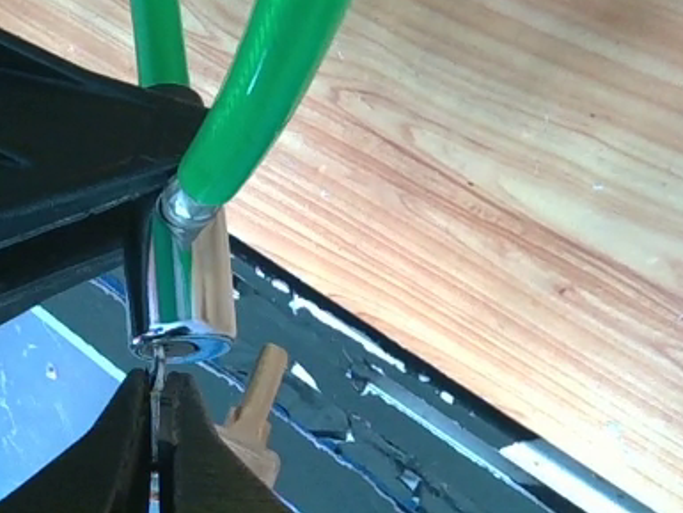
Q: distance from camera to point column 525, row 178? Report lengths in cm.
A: 21.3 cm
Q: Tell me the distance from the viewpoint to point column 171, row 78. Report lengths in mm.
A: 158 mm
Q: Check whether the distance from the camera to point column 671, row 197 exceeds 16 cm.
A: Yes
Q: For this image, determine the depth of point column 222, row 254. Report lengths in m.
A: 0.148 m
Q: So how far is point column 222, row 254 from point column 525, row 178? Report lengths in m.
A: 0.097 m
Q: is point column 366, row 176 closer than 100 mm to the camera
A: No
